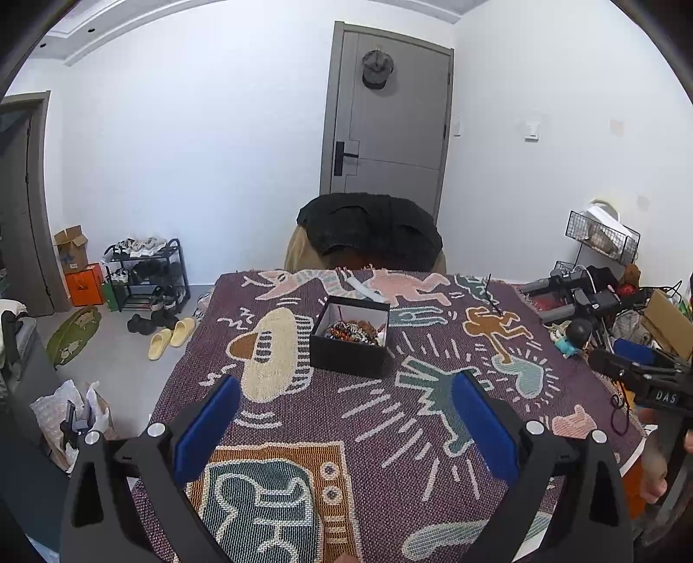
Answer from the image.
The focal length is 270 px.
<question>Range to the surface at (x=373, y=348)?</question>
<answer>344 mm</answer>
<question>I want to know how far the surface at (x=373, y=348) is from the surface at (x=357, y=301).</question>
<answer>120 mm</answer>
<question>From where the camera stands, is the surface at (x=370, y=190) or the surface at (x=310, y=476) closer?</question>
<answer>The surface at (x=310, y=476)</answer>
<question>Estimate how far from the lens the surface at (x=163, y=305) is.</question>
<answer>1543 mm</answer>
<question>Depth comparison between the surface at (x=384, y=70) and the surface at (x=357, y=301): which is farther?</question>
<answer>The surface at (x=384, y=70)</answer>
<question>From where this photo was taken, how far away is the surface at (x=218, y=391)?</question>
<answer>91 mm</answer>
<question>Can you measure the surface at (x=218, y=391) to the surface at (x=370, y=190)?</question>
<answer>1828 mm</answer>
